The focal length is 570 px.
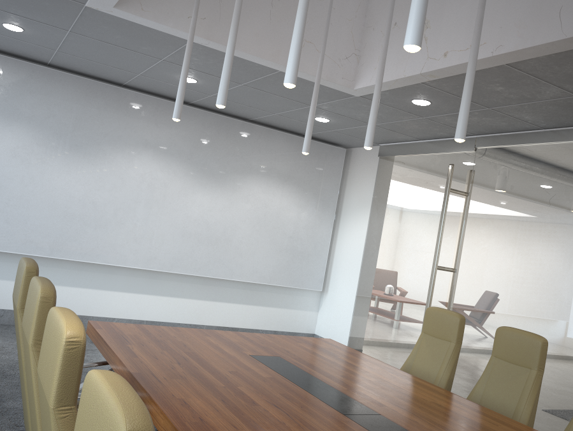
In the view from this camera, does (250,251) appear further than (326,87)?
Yes

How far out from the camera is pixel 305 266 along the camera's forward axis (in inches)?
374

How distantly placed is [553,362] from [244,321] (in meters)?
4.77

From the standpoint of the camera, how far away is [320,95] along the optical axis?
668 centimetres

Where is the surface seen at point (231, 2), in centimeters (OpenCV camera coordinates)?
(-53, -203, 540)

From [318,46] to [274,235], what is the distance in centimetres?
391

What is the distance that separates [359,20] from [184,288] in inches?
187

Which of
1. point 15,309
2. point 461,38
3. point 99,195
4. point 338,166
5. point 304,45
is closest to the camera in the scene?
point 15,309

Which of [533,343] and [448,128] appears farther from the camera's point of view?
[448,128]

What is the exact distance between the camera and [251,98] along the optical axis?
745 centimetres

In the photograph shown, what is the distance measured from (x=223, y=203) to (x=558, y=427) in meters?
5.29

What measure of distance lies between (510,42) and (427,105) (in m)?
1.88

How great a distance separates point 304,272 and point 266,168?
6.16 feet

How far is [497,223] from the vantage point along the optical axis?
22.6ft

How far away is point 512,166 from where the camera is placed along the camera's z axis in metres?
6.84

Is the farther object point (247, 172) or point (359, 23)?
point (247, 172)

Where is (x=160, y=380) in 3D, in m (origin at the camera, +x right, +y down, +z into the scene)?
(-0.70, 0.92, 3.14)

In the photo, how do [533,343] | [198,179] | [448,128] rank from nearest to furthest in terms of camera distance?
1. [533,343]
2. [448,128]
3. [198,179]

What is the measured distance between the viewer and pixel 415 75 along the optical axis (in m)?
5.31

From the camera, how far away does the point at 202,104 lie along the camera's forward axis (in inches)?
329

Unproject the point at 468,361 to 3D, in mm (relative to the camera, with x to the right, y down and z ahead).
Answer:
(2219, 1770, 6909)

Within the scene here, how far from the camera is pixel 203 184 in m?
8.52

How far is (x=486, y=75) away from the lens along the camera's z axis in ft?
16.5
